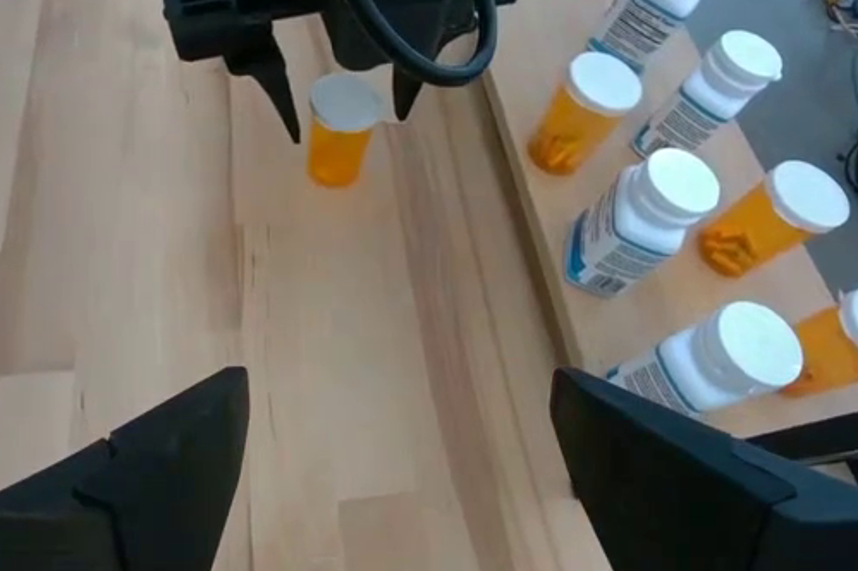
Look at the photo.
### A curtain is lowered over the photo from its top edge. Which of the white cap at pixel (808,196) or the white-capped white medicine bottle at pixel (728,360) gets covered first?
The white cap

### To set a sponge in the opposite half of the image from the white cap at pixel (808,196), should the robot put it in the left or right half?
Left

### If the white-capped white medicine bottle at pixel (728,360) slid a bit leftward in the camera's view, would the room between it and the gripper become smaller or larger?
Smaller

### Hit the white-capped white medicine bottle at pixel (728,360) sideways toward the nearest side edge of the frame. Which way is that, left or right?
Right

